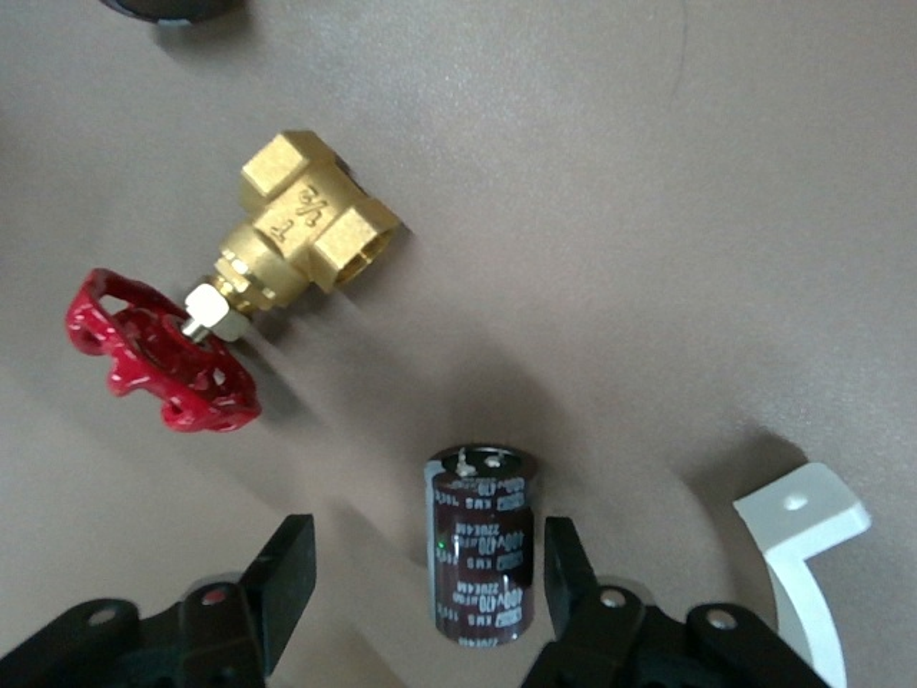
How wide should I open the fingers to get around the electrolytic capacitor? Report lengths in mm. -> 28 mm
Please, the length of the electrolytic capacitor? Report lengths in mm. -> 52 mm
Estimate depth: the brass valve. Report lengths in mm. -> 133 mm
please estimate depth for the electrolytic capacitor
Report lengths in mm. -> 139 mm
